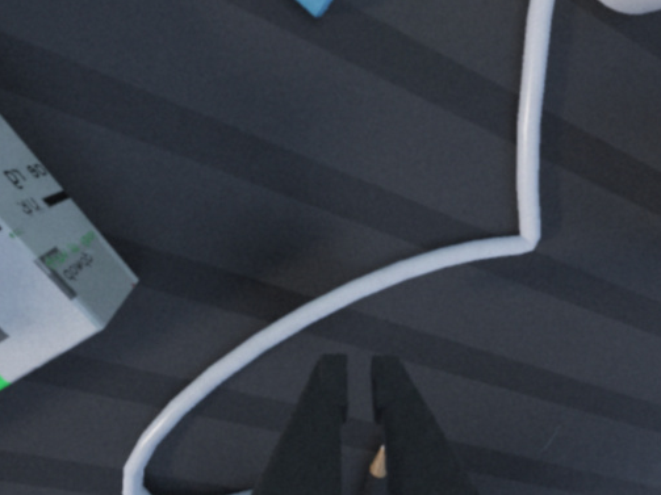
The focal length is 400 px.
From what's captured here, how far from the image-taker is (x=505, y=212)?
142 mm

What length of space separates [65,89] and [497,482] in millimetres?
225

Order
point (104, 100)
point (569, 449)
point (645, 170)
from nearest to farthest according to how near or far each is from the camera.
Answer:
point (104, 100), point (645, 170), point (569, 449)

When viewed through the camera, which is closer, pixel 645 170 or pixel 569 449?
pixel 645 170

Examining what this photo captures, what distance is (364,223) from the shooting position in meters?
0.13

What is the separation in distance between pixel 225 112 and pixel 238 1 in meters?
0.03

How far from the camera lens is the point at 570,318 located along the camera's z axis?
0.530 ft

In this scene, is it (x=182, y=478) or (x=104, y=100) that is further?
(x=182, y=478)

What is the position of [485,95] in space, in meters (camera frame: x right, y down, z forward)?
(0.049, -0.048, 0.127)

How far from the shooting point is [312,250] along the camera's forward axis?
5.28 inches

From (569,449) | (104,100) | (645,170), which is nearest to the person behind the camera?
(104,100)

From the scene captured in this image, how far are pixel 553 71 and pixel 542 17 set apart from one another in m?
0.02

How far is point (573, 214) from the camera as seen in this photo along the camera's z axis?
0.15m

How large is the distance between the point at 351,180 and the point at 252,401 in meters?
0.09

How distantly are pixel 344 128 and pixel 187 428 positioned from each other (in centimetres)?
12.1

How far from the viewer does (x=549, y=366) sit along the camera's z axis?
168mm

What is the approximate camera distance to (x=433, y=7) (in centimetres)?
11.7

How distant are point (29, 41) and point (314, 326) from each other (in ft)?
0.38

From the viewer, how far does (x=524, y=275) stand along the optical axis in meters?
0.15

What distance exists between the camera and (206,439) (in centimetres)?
15.1

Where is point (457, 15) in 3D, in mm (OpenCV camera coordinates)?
(38, -69, 119)

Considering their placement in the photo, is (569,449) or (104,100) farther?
(569,449)

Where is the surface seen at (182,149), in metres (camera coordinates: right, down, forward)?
(-0.043, -0.029, 0.118)
